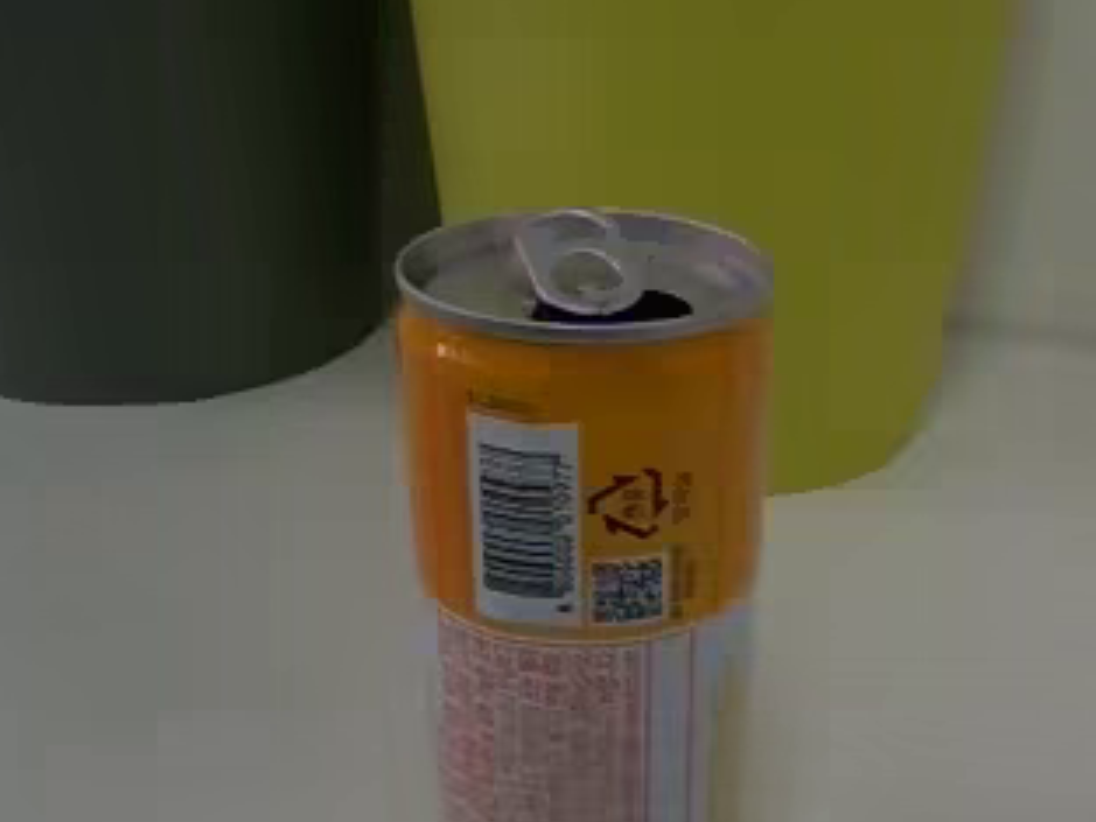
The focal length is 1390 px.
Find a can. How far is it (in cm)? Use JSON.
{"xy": [583, 452], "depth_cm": 17.3}
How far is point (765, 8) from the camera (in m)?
0.336
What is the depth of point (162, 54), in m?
0.397
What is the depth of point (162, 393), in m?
0.450
